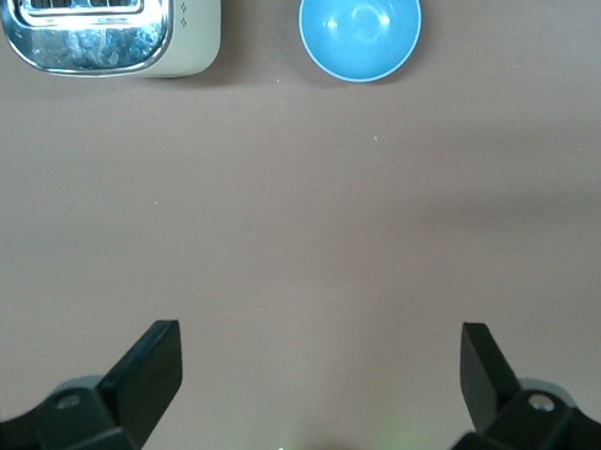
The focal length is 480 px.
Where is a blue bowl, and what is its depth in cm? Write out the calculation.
Position in the image: (361, 17)
Edges: (299, 19), (420, 19)
Size in pixels = 420 - 299 = 121 px
Actual size: about 13.6 cm
Depth = focal length * actual size / size in pixels = 480 * 13.6 / 121 = 54.0 cm
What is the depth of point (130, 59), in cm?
40.9
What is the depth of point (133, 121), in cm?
59.1
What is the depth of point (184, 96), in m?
0.586
